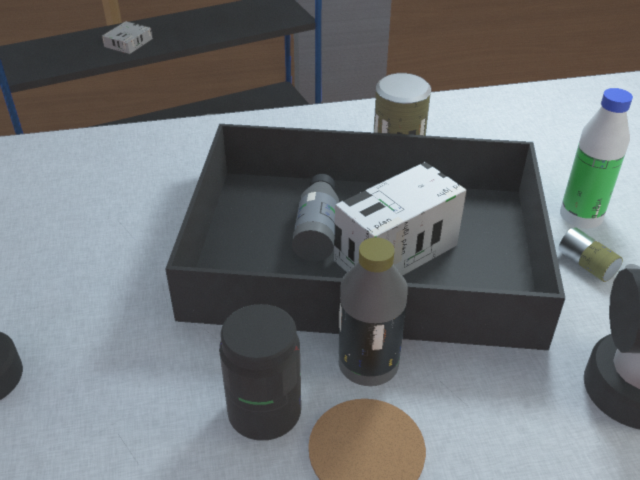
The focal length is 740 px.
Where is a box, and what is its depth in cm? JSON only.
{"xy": [402, 218], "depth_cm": 76.1}
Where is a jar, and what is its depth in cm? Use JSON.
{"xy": [261, 371], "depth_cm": 59.6}
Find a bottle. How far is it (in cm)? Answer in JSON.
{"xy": [316, 220], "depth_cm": 81.3}
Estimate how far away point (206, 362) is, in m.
0.73
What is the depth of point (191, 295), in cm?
73.8
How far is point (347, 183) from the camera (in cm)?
94.0
